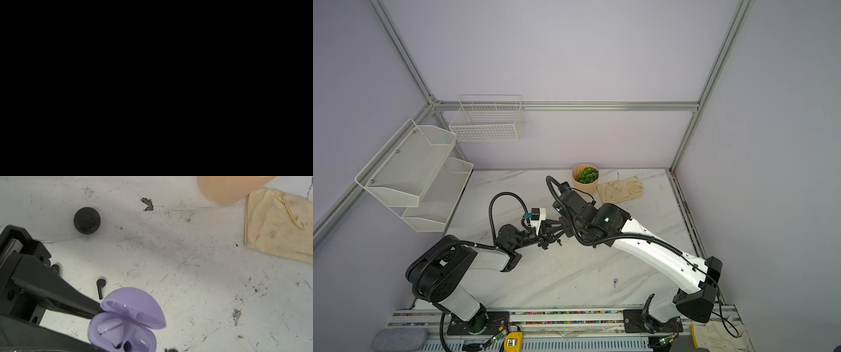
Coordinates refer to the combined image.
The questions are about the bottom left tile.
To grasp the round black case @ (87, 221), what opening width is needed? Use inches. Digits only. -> 2.0
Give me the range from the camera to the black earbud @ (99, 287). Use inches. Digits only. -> 14.4
